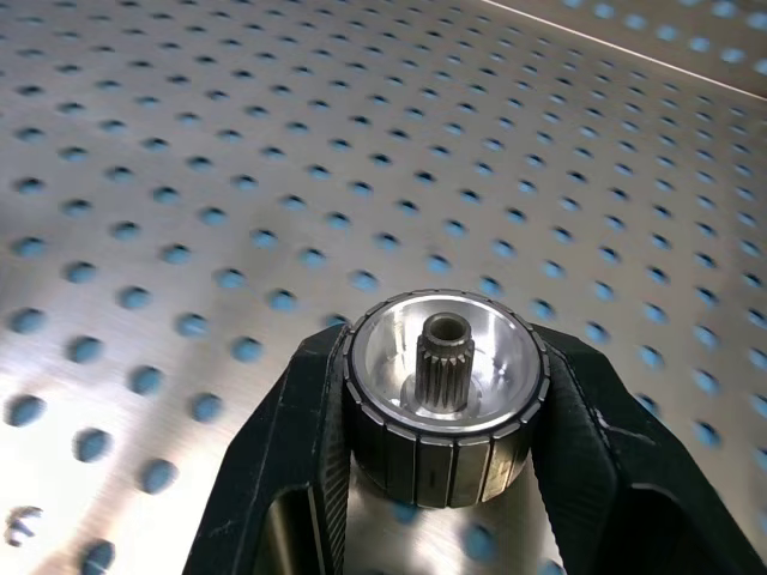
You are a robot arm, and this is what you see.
i need the depth for the metal roller at pixel column 448, row 370 Answer: 7.6 centimeters
Teleop here, how wide is the metal roller at pixel column 448, row 370 so I can set the jaws? Answer: 3.2 centimeters
